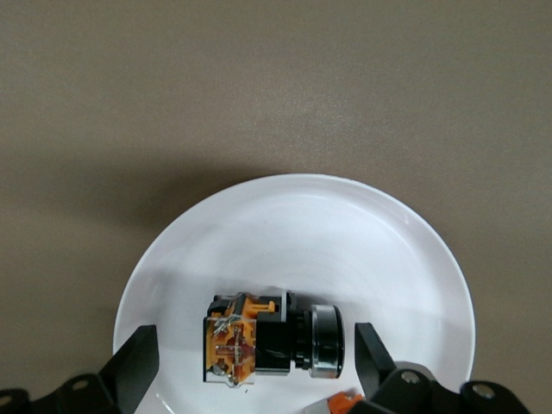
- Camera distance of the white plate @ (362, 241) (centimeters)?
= 17.7
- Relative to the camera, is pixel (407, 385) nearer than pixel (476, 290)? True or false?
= true
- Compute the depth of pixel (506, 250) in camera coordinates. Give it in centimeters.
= 18.9
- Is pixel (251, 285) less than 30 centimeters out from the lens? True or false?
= true
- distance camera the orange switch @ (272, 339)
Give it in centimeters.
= 15.9
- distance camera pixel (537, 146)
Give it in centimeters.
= 18.1
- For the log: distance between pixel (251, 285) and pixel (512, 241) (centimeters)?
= 15.0
